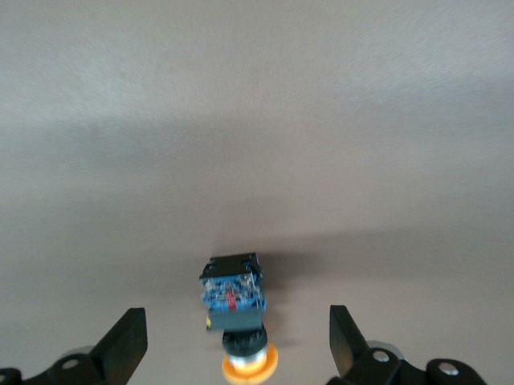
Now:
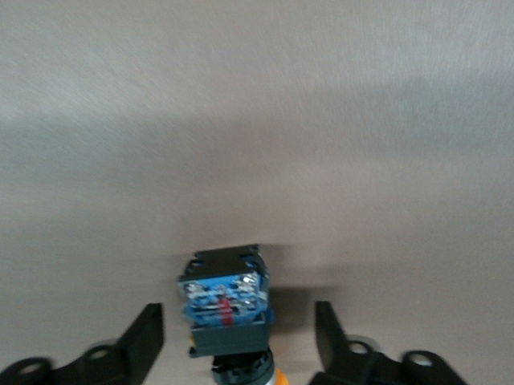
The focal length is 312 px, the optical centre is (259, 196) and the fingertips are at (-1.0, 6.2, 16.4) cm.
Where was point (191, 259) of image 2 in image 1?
[207, 263]
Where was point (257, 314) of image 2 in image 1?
[253, 302]
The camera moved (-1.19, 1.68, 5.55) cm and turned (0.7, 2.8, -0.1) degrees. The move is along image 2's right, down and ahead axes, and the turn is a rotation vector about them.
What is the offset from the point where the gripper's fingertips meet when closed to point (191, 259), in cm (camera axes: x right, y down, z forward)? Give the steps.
In image 1: (207, 263)
Lens distortion: small
Corrected for the turn = (207, 263) rotated by (-0.7, -2.8, 0.1) degrees = (191, 268)
Shift in y = 268 - 259 = 9 px, too small to triangulate
Estimated depth: about 14.5 cm
Right of the camera = (x - centre x) * depth / focal length = (191 - 259) * 14.5 / 312 = -3.2 cm
Down from the camera = (y - centre y) * depth / focal length = (259 - 196) * 14.5 / 312 = 2.9 cm
Offset = (right, down, depth) - fingertips = (-3.2, 2.9, 14.5) - (-1.0, 6.2, 16.4) = (-2.2, -3.3, -1.9) cm
Between the fingers? no
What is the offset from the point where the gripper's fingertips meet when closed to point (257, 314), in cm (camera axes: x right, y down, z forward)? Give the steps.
In image 1: (253, 302)
Lens distortion: small
Corrected for the turn = (253, 302) rotated by (-0.7, -2.8, 0.1) degrees = (237, 306)
Shift in x = 237 - 257 = -20 px
Pixels from centre = 237 - 259 = -22 px
Depth = (focal length * move right - pixels from centre * move ahead) / shift = (312 * (-1.19) - (-22) * 5.55) / (-20) = (-371.28 - (-122.1)) / (-20) = -249.18 / (-20) = 12.5 cm
Right of the camera = (x - centre x) * depth / focal length = (257 - 259) * 12.5 / 312 = -0.1 cm
Down from the camera = (y - centre y) * depth / focal length = (314 - 196) * 12.5 / 312 = 4.7 cm
Offset = (right, down, depth) - fingertips = (-0.1, 4.7, 12.5) - (-1.0, 6.2, 16.4) = (0.9, -1.5, -3.9) cm
Between the fingers? no
